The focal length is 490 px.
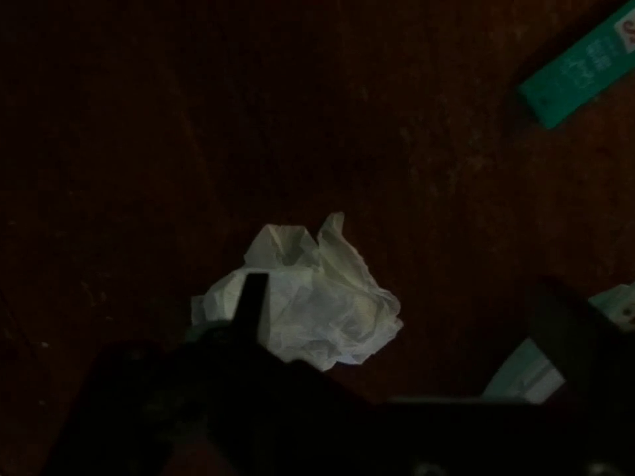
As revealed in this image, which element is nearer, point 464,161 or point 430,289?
point 464,161

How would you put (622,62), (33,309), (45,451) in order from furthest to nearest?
(45,451), (33,309), (622,62)

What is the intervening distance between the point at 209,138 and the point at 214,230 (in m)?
0.060

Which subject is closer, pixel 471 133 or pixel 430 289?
pixel 471 133

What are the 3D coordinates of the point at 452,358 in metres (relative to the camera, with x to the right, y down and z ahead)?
(0.098, 0.089, 0.358)

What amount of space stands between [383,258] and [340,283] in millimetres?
35

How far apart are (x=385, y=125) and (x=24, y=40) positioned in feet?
0.719

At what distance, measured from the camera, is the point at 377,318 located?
0.332m

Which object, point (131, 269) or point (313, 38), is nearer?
point (313, 38)

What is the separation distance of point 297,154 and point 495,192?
0.433ft

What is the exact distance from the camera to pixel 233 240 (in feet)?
1.059

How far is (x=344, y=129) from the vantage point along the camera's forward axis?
0.304m

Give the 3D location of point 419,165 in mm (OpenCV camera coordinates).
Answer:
(65, -46, 313)

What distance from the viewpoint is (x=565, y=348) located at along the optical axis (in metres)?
0.139

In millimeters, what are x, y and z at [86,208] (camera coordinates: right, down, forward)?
(-150, -19, 311)

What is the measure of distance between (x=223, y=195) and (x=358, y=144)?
93 mm

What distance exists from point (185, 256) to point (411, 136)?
167 millimetres

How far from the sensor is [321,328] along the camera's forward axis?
32.9 centimetres

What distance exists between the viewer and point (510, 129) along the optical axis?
0.308 m

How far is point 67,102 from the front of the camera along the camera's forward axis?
0.291 m

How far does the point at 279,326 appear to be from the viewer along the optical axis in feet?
1.067

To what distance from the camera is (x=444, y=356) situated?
35.8 centimetres

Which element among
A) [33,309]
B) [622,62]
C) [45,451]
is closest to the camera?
[622,62]
